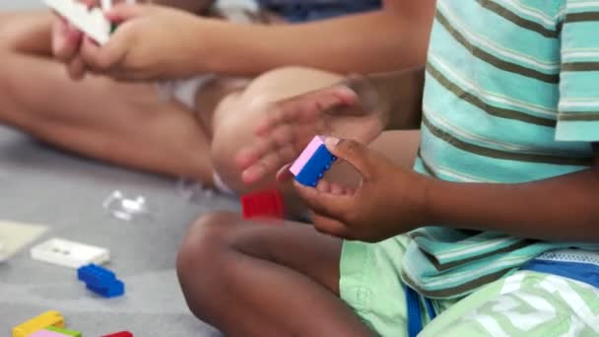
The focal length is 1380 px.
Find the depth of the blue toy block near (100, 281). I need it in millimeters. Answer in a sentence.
I'd say 970 millimeters.
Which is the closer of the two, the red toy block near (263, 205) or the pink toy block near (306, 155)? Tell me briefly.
The pink toy block, it seems.
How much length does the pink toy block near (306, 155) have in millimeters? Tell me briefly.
28 millimeters, roughly.
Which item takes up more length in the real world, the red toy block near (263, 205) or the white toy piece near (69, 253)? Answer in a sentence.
my pick is the white toy piece
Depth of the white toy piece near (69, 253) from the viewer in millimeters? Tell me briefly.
Estimated at 1028 millimeters.
